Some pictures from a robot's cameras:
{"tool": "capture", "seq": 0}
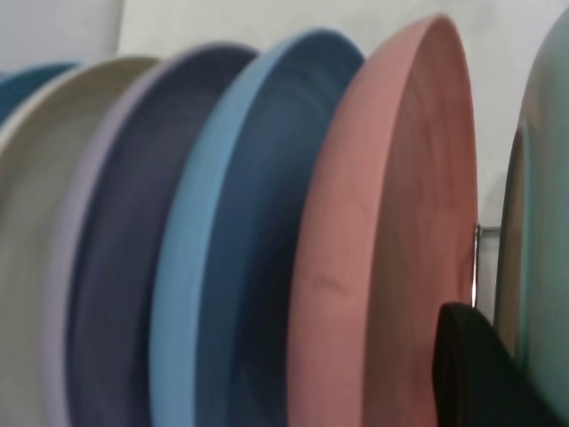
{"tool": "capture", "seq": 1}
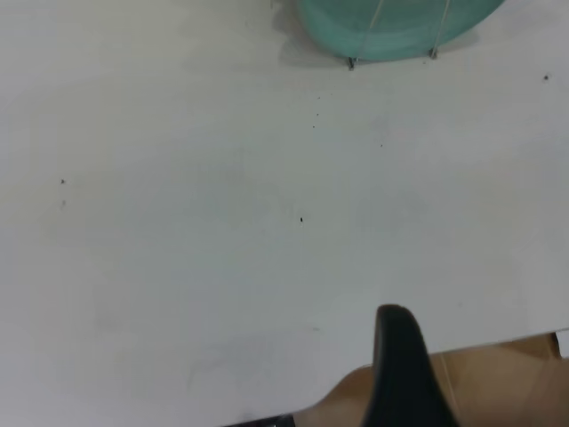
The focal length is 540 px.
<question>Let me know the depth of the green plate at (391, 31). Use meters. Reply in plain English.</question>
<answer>Relative to the camera, the green plate at (391, 31) sits at a depth of 0.517 meters.</answer>
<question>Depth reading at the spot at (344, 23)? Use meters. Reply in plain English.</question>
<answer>The spot at (344, 23) is at a depth of 0.504 meters.</answer>
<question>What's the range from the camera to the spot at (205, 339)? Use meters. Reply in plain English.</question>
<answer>The spot at (205, 339) appears at a camera distance of 0.446 meters.</answer>
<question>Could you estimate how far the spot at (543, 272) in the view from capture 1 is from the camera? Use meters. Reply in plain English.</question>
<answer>Seen from the camera, the spot at (543, 272) in the view from capture 1 lies at a depth of 0.473 meters.</answer>
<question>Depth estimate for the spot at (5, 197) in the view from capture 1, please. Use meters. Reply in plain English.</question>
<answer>In camera coordinates, the spot at (5, 197) in the view from capture 1 has a depth of 0.482 meters.</answer>
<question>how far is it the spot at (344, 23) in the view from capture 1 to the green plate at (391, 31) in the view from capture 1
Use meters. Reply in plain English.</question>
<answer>The estimated distance from the green plate at (391, 31) in the view from capture 1 to the spot at (344, 23) in the view from capture 1 is 0.047 meters.</answer>
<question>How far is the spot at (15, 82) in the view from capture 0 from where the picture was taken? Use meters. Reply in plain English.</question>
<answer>In camera coordinates, the spot at (15, 82) in the view from capture 0 has a depth of 0.203 meters.</answer>
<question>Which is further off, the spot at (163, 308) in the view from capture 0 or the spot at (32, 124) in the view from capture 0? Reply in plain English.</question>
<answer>In terms of distance to the camera, between the spot at (163, 308) in the view from capture 0 and the spot at (32, 124) in the view from capture 0 the larger belongs to the spot at (32, 124) in the view from capture 0.</answer>
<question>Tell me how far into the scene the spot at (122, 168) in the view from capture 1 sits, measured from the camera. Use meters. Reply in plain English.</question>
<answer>The image puts the spot at (122, 168) in the view from capture 1 at a depth of 0.495 meters.</answer>
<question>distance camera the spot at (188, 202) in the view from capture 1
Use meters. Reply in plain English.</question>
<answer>In camera coordinates, the spot at (188, 202) in the view from capture 1 has a depth of 0.486 meters.</answer>
